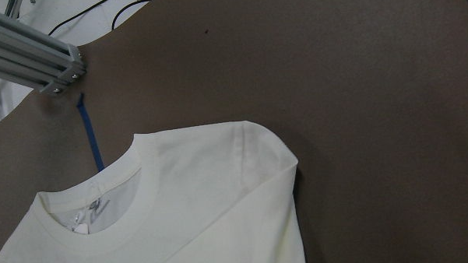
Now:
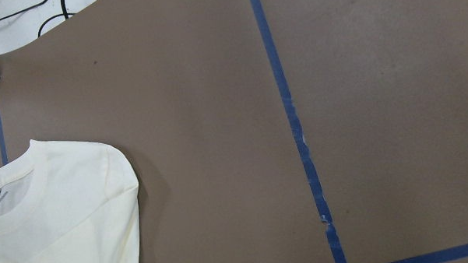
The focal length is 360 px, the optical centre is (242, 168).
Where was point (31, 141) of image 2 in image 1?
[135, 135]
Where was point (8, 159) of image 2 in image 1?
[105, 164]
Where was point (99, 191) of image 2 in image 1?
[233, 182]
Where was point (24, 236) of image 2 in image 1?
[137, 250]
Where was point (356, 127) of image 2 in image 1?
out of view
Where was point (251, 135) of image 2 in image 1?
[444, 78]
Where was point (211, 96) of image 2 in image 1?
[376, 41]
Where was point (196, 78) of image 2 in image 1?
[350, 24]
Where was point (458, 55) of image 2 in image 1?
out of view
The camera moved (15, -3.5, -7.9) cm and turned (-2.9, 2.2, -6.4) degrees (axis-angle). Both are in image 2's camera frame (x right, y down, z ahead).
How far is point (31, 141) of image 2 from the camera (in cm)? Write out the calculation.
Match in image 1: (135, 135)
Lens distortion: small
Without the rotation = (135, 135) rotated by (2.9, -2.2, 6.4) degrees = (124, 103)
Disparity in x = 124 - 31 = 93 px
Pixels from centre = 124 - 242 = -118 px
Depth = (focal length * move right - pixels from centre * move ahead) / disparity = (360 * 15 - (-118) * (-7.9)) / 93 = (5400 - 932.2) / 93 = 4467.8 / 93 = 48.0 cm
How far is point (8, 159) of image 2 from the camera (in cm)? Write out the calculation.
Match in image 1: (105, 164)
Lens distortion: small
Without the rotation = (105, 164) rotated by (2.9, -2.2, 6.4) degrees = (91, 129)
Disparity in x = 91 - 8 = 83 px
Pixels from centre = 91 - 242 = -151 px
Depth = (focal length * move right - pixels from centre * move ahead) / disparity = (360 * 15 - (-151) * (-7.9)) / 83 = (5400 - 1192.9) / 83 = 4207.1 / 83 = 50.7 cm
